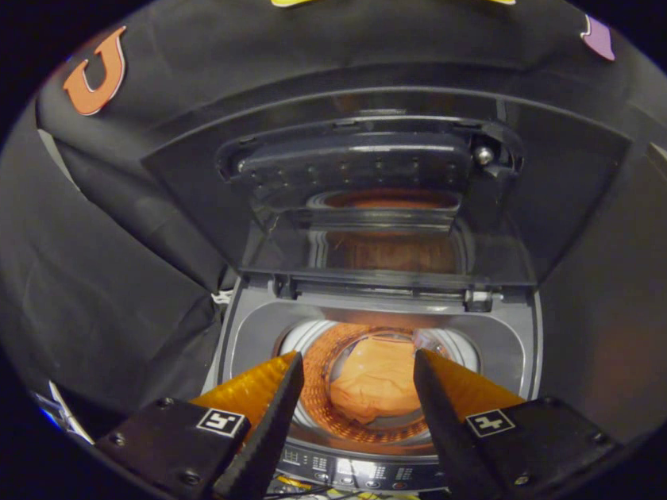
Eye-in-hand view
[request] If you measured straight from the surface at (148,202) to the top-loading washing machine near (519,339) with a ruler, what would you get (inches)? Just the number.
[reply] 37.1
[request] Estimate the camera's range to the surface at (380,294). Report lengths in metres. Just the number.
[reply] 0.247
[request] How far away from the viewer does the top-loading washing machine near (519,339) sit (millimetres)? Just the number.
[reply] 181
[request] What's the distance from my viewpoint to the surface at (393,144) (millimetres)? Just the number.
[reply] 119
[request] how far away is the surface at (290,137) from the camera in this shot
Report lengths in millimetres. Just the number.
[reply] 132
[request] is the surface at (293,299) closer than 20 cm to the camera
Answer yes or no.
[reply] No.
